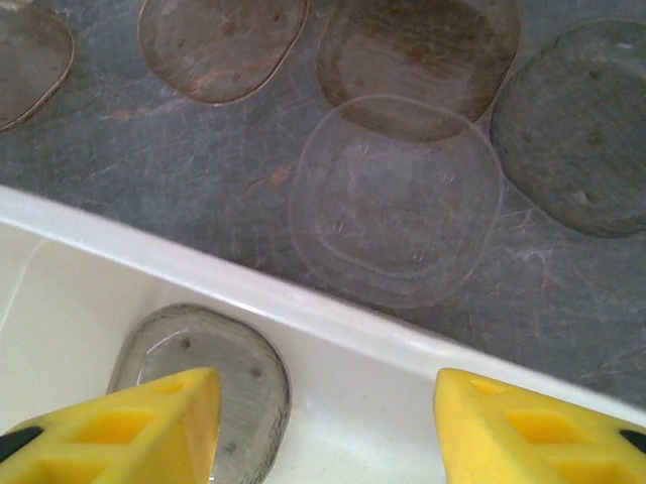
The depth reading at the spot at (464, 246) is thirty centimetres.
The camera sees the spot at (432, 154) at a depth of thirty-one centimetres.
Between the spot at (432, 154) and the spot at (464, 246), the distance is seven centimetres.
